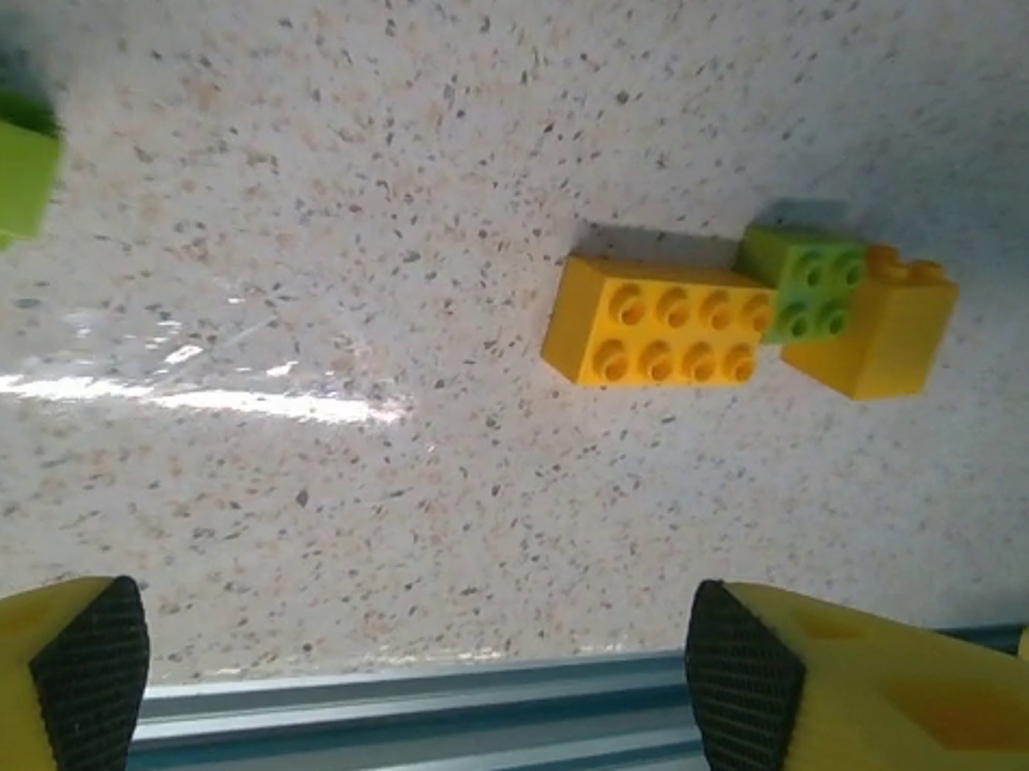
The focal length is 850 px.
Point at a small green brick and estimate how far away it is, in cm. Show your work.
Pixel: (811, 269)
Edge pixels: (794, 340), (803, 230)
Span in the image = sqrt((803 - 794)^2 + (340 - 230)^2) = 110 px
Physical span: about 3.3 cm
Distance = focal length * physical span / span in the image = 850 * 3.3 / 110 = 25.5 cm
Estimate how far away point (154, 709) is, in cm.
24.4
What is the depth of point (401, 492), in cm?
24.3
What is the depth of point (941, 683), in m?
0.07
